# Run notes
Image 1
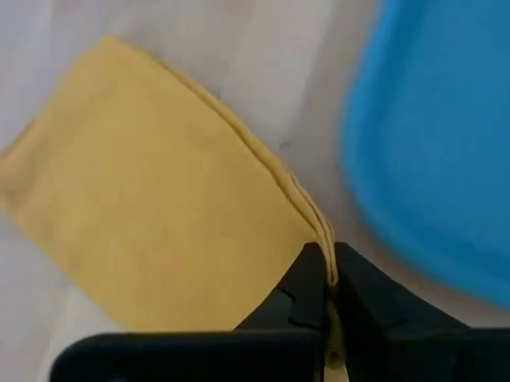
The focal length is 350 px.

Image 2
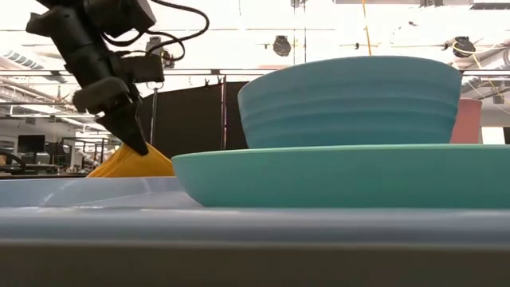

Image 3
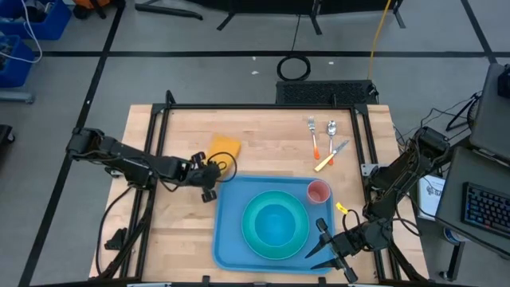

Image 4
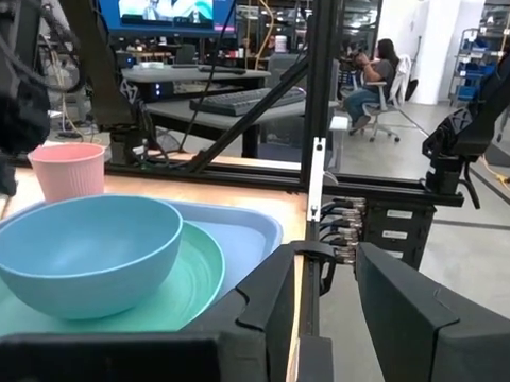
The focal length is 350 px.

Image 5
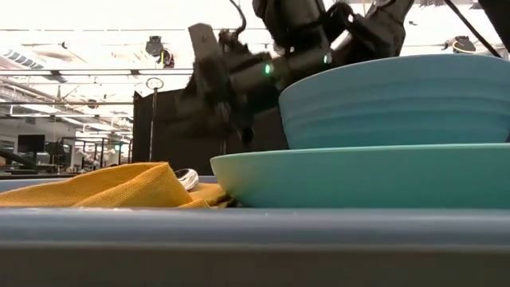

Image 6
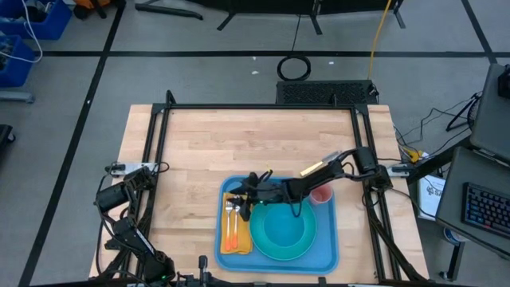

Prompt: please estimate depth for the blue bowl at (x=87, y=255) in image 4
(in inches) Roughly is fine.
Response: 15in.

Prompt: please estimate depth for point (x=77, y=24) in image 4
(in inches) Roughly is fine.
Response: 21in.

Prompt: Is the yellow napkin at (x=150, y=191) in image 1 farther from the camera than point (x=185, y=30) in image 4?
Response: No.

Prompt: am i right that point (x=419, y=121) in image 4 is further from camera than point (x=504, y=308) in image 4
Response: Yes.

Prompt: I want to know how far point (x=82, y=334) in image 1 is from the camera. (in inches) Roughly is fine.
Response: 7in.

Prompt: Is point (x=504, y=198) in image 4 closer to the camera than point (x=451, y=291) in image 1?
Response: No.

